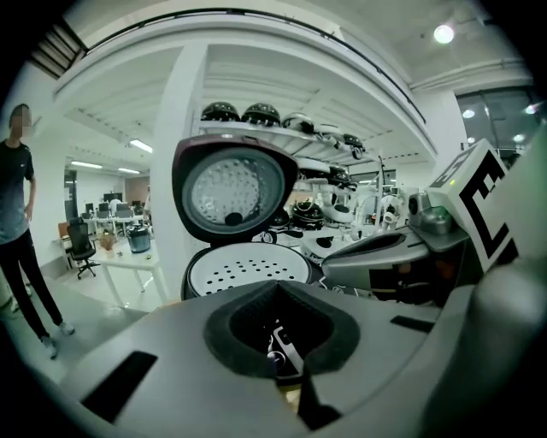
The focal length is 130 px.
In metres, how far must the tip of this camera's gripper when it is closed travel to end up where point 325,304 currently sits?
0.050

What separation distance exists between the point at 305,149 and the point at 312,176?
0.478 m

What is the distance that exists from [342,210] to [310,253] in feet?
1.897

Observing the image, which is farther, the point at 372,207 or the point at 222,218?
the point at 372,207

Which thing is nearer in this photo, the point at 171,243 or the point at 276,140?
the point at 171,243

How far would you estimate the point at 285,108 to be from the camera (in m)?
1.815

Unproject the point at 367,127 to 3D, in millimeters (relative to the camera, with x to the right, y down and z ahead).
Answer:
(1910, -1861, 2016)

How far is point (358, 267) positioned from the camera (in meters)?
0.096

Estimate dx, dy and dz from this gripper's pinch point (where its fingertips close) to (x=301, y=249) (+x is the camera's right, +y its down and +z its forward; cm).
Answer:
(30.8, 34.7, 143.5)

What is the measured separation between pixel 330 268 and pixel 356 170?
6.227 m

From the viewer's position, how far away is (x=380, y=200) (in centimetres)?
132.9

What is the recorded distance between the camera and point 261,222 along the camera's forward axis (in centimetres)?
35.8

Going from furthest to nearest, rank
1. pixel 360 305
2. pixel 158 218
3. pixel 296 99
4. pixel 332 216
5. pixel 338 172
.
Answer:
pixel 296 99, pixel 332 216, pixel 338 172, pixel 158 218, pixel 360 305

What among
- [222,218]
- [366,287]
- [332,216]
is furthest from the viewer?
[332,216]

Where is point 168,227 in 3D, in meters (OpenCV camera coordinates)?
(-0.670, 0.070, 0.676)

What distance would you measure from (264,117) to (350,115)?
207.3 centimetres

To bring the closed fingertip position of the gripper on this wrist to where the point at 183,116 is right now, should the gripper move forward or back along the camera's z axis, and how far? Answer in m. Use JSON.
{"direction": "forward", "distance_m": 0.471}

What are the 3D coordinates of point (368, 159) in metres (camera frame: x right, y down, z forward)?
(1.059, -0.652, 1.214)

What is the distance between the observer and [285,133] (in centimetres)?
89.0

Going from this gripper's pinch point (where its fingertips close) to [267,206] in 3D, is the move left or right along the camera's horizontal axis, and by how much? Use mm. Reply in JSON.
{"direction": "left", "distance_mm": 28}

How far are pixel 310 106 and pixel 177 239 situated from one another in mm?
2436

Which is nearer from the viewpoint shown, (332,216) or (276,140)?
(276,140)

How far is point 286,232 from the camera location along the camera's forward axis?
1.037m

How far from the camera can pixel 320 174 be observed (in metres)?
1.015

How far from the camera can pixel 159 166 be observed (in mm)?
598

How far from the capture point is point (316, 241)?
1414mm

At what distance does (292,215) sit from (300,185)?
381 mm
